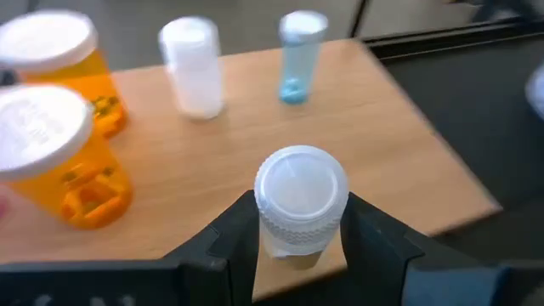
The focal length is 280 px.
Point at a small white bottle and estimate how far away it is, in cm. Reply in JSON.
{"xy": [188, 36], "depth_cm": 15.8}
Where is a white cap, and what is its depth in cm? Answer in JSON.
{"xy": [46, 113], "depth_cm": 11.0}
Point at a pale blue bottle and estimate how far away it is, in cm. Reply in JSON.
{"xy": [303, 25], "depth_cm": 17.2}
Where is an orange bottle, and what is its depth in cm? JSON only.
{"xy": [61, 169], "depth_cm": 11.1}
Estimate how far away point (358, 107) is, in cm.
22.1
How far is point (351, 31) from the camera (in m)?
0.273
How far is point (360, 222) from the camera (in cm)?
8.2
